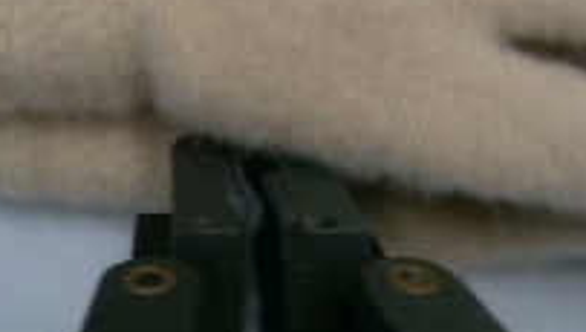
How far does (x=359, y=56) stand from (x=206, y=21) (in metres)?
0.022

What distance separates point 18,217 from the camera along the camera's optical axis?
0.098 m

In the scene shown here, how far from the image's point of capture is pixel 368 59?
0.091 m

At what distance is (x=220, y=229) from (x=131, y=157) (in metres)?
0.029

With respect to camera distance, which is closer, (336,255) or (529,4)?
(336,255)

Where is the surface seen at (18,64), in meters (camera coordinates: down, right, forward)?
(-0.015, -0.040, 0.086)

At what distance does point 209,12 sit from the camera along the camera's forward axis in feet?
0.293

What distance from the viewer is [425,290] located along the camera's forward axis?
2.83 inches

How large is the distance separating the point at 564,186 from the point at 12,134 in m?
0.081

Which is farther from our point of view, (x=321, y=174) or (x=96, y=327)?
(x=321, y=174)

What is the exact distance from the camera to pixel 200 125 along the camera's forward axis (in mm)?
91

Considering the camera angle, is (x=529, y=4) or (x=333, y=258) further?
(x=529, y=4)

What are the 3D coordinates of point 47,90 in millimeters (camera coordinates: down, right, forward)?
(-11, -37, 90)

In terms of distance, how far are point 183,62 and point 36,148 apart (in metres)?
0.030

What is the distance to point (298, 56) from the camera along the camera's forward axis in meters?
0.090

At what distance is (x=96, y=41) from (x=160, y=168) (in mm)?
22

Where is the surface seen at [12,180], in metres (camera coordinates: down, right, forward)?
(0.002, -0.045, 0.095)

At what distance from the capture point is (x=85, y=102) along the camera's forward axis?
3.66 inches

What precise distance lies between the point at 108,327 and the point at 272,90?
41 mm

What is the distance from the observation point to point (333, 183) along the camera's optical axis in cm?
8.8

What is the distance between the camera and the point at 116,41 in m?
0.088
